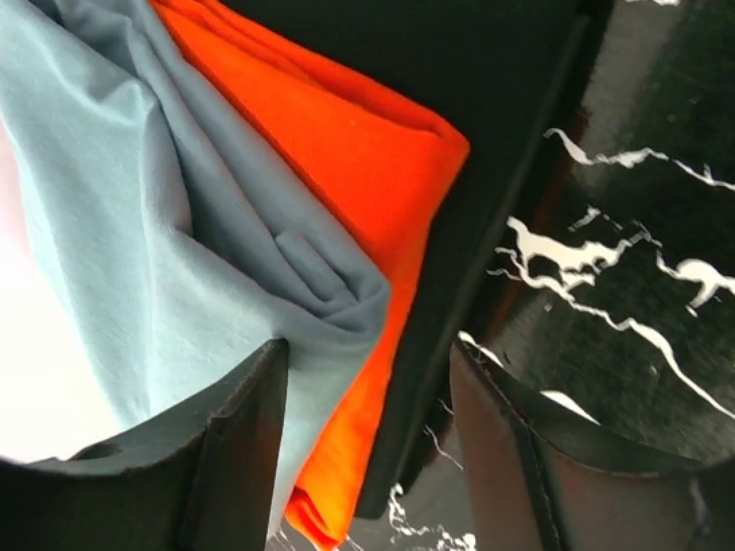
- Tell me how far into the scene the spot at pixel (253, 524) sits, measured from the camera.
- Somewhere near 10.6 cm.
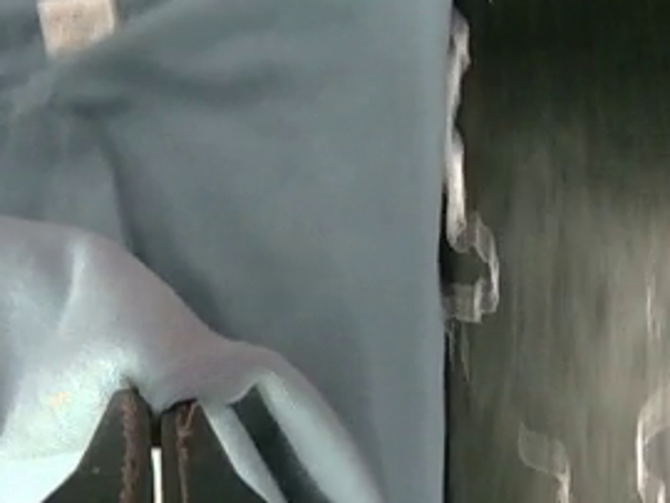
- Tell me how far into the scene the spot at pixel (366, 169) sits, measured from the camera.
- Somewhere near 26.1 cm.
